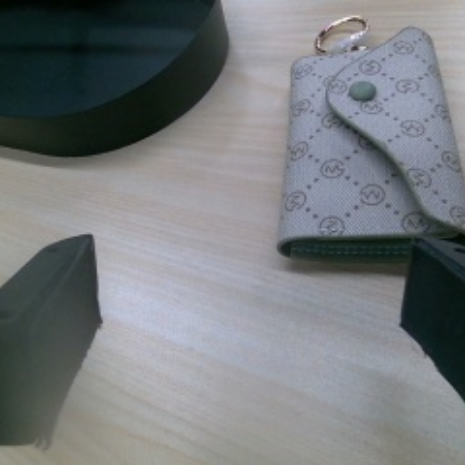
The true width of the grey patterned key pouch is 6.2cm.
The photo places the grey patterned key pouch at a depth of 15.1cm.
